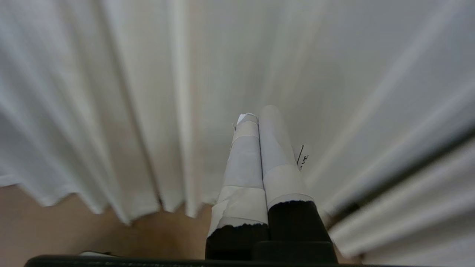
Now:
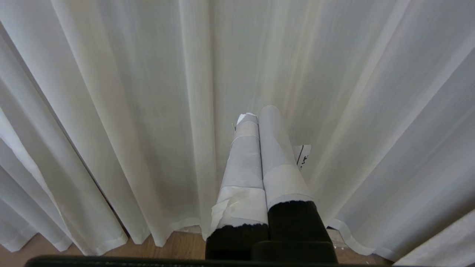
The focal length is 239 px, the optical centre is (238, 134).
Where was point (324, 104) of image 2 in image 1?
[407, 103]
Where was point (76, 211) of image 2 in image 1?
[123, 179]
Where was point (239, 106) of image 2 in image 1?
[316, 95]
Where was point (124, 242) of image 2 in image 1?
[156, 208]
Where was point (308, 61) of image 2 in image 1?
[409, 59]
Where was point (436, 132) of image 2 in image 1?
out of view
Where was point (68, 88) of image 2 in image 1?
[147, 59]
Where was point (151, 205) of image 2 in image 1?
[195, 179]
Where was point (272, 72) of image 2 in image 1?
[365, 66]
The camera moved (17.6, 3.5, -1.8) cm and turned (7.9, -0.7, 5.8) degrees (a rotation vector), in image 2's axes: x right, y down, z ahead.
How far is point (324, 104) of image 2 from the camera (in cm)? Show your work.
Same point in image 1: (407, 103)
Lens distortion: small
With the camera's turn undone = (407, 103) rotated by (-7.9, 0.7, -5.8) degrees = (407, 119)
Parallax in x = 407 − 324 = 83 px
Pixels from centre = 407 − 238 = 169 px
Depth = (focal length × move right − pixels from centre × move ahead) / parallax = (239 × 17.6 − 169 × (-1.8)) / 83 = (4206.4 − (-304.2)) / 83 = 4510.6 / 83 = 54.3 cm
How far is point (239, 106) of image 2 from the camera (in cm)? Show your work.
Same point in image 1: (316, 95)
Lens distortion: small
With the camera's turn undone = (316, 95) rotated by (-7.9, 0.7, -5.8) degrees = (315, 120)
Parallax in x = 315 − 239 = 76 px
Pixels from centre = 315 − 238 = 77 px
Depth = (focal length × move right − pixels from centre × move ahead) / parallax = (239 × 17.6 − 77 × (-1.8)) / 76 = (4206.4 − (-138.6)) / 76 = 4345 / 76 = 57.2 cm
